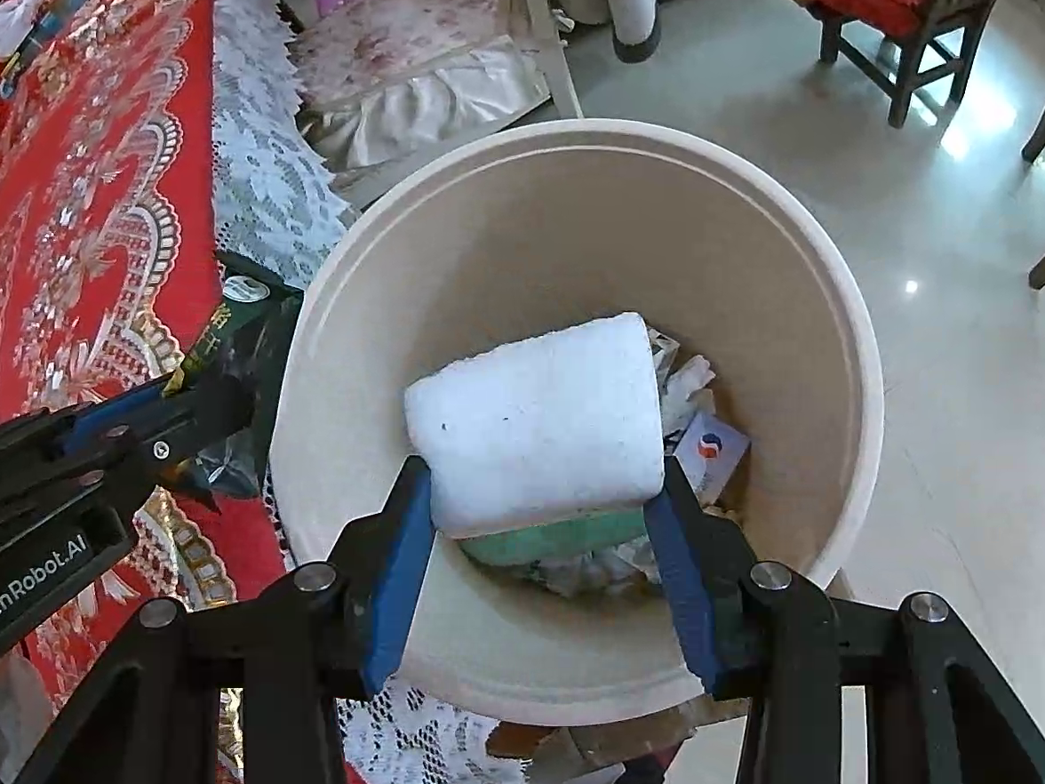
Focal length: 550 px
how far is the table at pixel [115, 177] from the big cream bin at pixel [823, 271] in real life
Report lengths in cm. Around 46.4 cm.
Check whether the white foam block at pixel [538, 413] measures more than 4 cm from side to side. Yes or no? Yes
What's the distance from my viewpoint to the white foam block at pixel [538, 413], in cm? It's 11.2 cm away.
